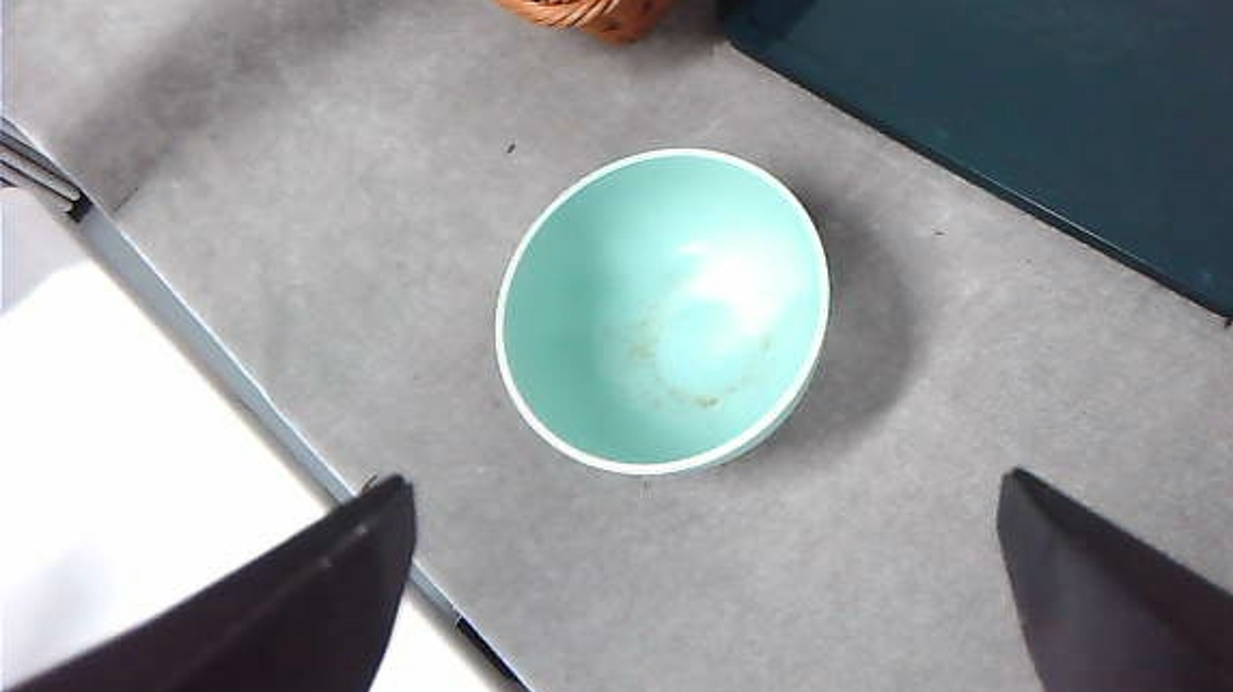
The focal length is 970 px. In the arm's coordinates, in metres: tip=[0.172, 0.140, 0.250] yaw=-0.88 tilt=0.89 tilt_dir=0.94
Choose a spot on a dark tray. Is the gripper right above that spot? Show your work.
Dark tray: pixel (1117, 37)
Where the gripper would land: (906, 679)
Offset right in the picture ≈ 0.104 m
Offset up in the picture ≈ 0.234 m
Picture right, in the arm's axes = (cos(yaw), sin(yaw)) = (cos(-0.88), sin(-0.88)) = (0.637, -0.771)
Picture up, in the arm's axes = (-sin(yaw), cos(yaw)) = (0.771, 0.637)
Move = offset right * picture right + offset up * picture up = 0.104 * (0.637, -0.771) + 0.234 * (0.771, 0.637) = (0.247, 0.069) m
Target = tip + move = (0.172, 0.140) + (0.247, 0.069) = (0.419, 0.209) m
Distance to move = sqrt(0.247^2 + 0.069^2) = 0.256 m
Lined up (within 0.02 m)? 0.256 >= 0.02, so no
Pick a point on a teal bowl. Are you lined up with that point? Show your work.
Teal bowl: pixel (662, 300)
Where the gripper would land: (906, 679)
Offset right in the picture ≈ -0.084 m
Offset up in the picture ≈ 0.141 m
Picture right, in the arm's axes = (cos(yaw), sin(yaw)) = (cos(-0.88), sin(-0.88)) = (0.637, -0.771)
Picture up, in the arm's axes = (-sin(yaw), cos(yaw)) = (0.771, 0.637)
Move = offset right * picture right + offset up * picture up = -0.084 * (0.637, -0.771) + 0.141 * (0.771, 0.637) = (0.055, 0.155) m
Target = tip + move = (0.172, 0.140) + (0.055, 0.155) = (0.227, 0.295) m
Distance to move = sqrt(0.055^2 + 0.155^2) = 0.164 m
Lined up (within 0.02 m)? 0.164 >= 0.02, so no
